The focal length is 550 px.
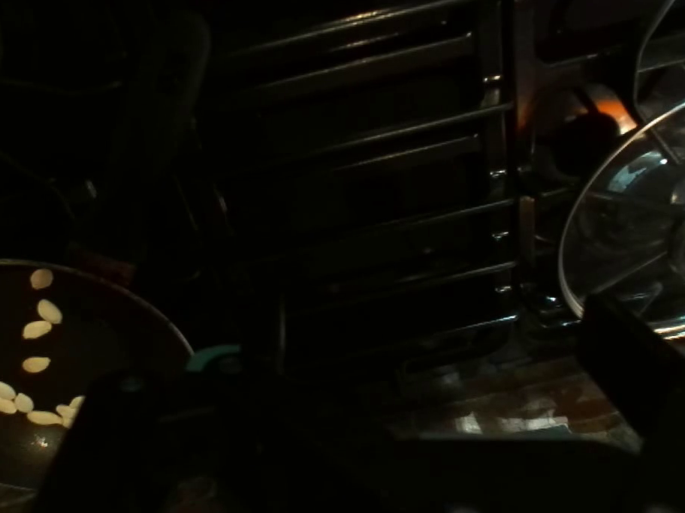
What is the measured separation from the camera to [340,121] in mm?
357

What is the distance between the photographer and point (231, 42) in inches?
12.43

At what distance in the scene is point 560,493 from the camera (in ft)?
0.278

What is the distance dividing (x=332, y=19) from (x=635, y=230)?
0.891ft

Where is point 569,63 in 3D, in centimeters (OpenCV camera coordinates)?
(14.2, -12.1, 35.0)

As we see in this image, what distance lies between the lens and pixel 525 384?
21.28 inches

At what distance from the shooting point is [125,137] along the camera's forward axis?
0.259m

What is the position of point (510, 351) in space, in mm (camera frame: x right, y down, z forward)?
(149, 85, 496)

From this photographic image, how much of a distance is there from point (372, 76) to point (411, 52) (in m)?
0.028

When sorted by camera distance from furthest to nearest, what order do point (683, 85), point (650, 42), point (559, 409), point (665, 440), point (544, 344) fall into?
point (559, 409)
point (544, 344)
point (683, 85)
point (650, 42)
point (665, 440)

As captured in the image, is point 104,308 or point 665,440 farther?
point 104,308

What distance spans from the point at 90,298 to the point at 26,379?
0.306ft

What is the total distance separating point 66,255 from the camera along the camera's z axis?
1.007 feet

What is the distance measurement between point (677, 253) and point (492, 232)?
11.9 cm

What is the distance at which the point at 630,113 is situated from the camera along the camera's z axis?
1.146 feet

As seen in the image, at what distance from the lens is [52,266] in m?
0.303

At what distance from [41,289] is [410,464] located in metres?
0.334

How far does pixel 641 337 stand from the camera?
133 mm

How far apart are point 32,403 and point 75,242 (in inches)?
6.58

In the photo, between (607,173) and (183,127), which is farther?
(607,173)

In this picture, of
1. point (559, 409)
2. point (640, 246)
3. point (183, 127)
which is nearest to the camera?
point (183, 127)

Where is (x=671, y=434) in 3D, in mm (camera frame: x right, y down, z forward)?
(52, 28, 89)

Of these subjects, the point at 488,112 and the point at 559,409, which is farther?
the point at 559,409
